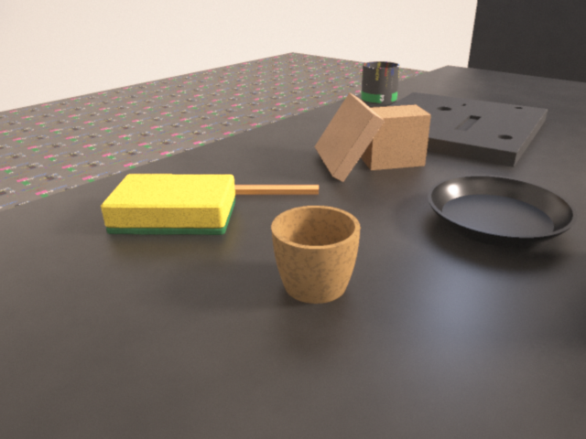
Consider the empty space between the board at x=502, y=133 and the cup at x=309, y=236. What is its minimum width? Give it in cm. 27
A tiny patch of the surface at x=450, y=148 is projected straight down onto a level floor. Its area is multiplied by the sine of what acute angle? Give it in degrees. 0
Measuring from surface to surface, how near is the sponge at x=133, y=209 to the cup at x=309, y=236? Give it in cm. 7
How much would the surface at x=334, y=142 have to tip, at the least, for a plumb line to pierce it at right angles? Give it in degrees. 57
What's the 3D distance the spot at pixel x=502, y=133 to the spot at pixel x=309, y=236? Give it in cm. 34
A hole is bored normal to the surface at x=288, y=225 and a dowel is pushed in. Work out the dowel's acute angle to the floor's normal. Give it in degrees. 87
